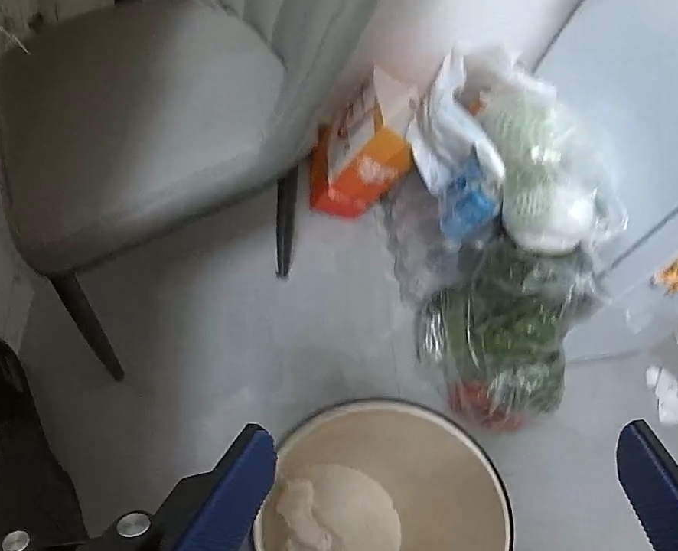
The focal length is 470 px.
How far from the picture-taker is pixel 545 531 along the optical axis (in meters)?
0.790

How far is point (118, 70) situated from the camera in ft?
1.745

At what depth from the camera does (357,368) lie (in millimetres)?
889

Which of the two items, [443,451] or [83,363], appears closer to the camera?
[443,451]

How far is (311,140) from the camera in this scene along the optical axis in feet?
1.883

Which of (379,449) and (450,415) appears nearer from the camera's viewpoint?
(379,449)

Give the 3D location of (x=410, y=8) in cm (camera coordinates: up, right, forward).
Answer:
(51.8, 11.2, 80.0)

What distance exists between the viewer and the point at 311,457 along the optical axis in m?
0.454

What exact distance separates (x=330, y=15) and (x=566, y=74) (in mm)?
606

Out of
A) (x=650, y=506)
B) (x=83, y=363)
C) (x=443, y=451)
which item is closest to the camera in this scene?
(x=650, y=506)

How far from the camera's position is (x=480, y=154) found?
69.3 cm

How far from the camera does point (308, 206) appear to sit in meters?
1.041

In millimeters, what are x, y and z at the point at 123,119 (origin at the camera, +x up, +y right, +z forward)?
(181, -262, 494)

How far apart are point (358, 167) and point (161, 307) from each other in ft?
1.514

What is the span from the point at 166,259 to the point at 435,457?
0.660 meters

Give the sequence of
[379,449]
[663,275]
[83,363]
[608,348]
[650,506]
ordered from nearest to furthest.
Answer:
1. [650,506]
2. [379,449]
3. [663,275]
4. [83,363]
5. [608,348]

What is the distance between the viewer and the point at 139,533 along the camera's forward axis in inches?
2.83

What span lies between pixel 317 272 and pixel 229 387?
0.301 meters

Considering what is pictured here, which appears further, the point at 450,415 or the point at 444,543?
the point at 450,415

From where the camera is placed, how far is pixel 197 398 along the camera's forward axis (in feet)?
2.588

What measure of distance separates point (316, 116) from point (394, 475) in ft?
1.452

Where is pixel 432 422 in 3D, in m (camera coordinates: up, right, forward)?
(-0.137, 0.085, 0.420)

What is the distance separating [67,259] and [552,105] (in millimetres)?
718
